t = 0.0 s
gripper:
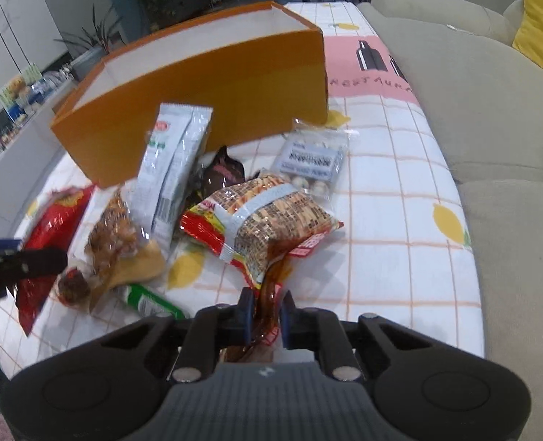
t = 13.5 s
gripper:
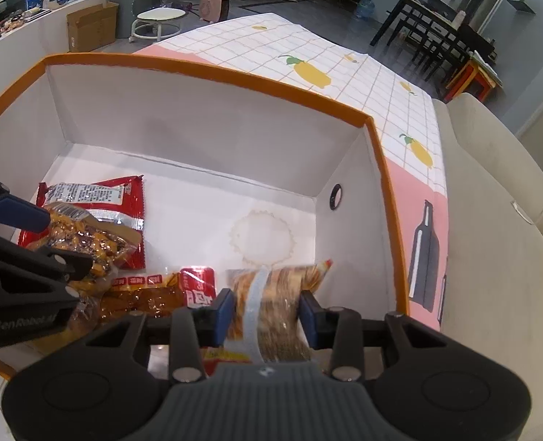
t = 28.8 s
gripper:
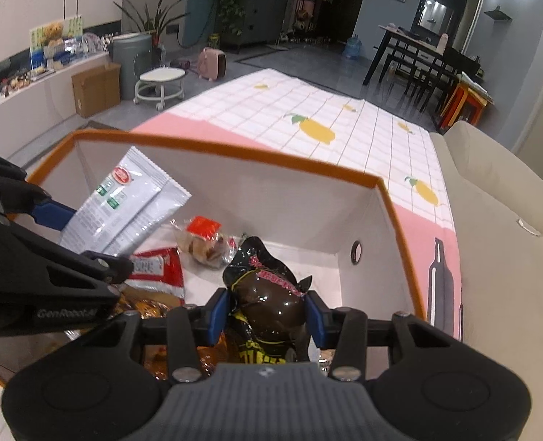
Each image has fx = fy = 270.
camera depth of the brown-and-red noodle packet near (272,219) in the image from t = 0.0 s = 15cm
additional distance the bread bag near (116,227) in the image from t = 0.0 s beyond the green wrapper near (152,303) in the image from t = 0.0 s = 3cm
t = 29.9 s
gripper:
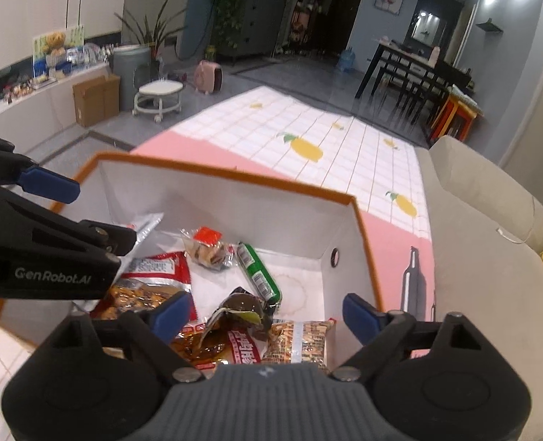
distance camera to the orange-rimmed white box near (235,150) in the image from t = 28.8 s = 21cm
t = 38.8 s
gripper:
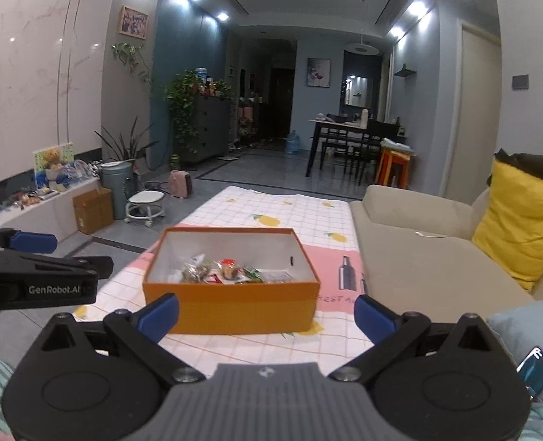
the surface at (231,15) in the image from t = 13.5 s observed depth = 170cm
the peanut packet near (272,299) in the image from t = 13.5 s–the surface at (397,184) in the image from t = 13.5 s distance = 29cm
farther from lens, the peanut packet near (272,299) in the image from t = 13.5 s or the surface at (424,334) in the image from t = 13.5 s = the peanut packet near (272,299) in the image from t = 13.5 s
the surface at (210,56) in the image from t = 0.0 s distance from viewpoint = 21cm
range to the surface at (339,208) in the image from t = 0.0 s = 23cm
